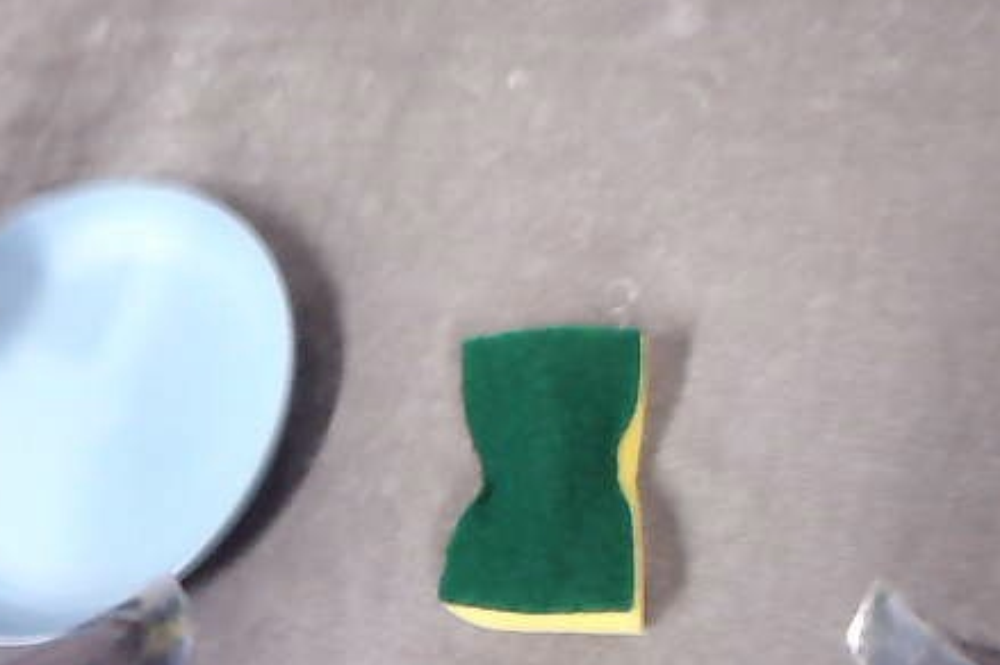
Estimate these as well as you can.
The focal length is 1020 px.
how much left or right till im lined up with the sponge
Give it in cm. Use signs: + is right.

0.7

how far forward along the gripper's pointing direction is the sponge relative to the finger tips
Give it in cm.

19.6

